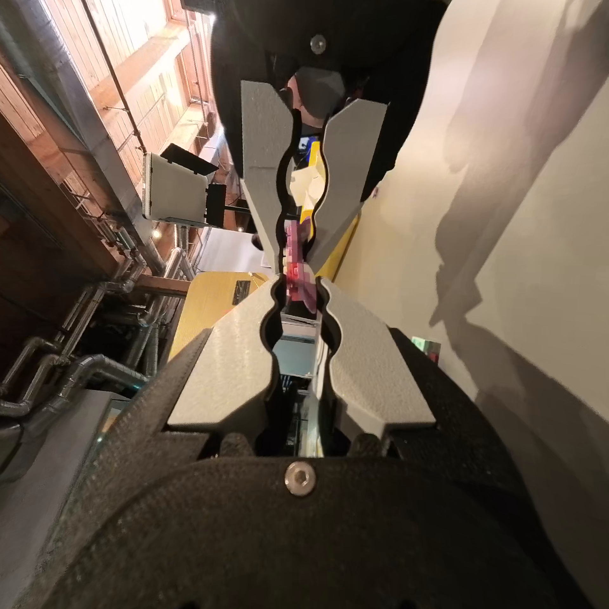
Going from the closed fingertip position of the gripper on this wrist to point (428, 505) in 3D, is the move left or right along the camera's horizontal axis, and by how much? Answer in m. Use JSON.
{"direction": "right", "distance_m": 0.022}

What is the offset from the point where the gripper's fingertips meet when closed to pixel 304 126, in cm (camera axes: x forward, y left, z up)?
(77.0, 0.1, 62.9)

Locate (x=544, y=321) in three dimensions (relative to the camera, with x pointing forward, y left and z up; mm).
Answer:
(106, -99, -7)

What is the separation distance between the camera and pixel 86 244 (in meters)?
2.600

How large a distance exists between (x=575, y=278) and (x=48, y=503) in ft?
11.337

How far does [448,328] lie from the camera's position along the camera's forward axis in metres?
0.166

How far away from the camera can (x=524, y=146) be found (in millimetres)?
130

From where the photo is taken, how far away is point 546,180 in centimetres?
11.4

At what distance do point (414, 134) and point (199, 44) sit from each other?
6372mm

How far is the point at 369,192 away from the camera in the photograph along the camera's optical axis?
131mm

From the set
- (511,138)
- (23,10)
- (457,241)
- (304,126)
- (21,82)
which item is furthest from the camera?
(21,82)

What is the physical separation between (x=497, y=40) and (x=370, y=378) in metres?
0.232

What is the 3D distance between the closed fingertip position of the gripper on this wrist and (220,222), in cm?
106.3

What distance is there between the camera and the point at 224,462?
0.173ft

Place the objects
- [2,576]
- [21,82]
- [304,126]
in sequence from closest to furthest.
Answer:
1. [304,126]
2. [21,82]
3. [2,576]

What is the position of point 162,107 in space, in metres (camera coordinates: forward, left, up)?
(4.477, 2.487, 3.454)

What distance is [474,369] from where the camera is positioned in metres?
0.139

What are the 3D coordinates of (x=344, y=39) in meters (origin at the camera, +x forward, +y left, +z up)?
(0.100, -0.016, 0.103)

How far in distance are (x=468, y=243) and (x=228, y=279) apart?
607 millimetres

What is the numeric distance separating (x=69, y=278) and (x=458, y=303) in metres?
4.066

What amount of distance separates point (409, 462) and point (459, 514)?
1.2cm

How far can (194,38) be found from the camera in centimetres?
447.4

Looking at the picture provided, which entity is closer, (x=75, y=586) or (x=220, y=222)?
(x=75, y=586)

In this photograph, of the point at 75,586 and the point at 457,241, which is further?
the point at 457,241

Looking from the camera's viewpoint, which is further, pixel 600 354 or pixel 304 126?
pixel 304 126

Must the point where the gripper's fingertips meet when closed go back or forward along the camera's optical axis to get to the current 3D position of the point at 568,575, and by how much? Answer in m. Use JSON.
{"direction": "back", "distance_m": 0.110}

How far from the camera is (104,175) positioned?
235.8 cm
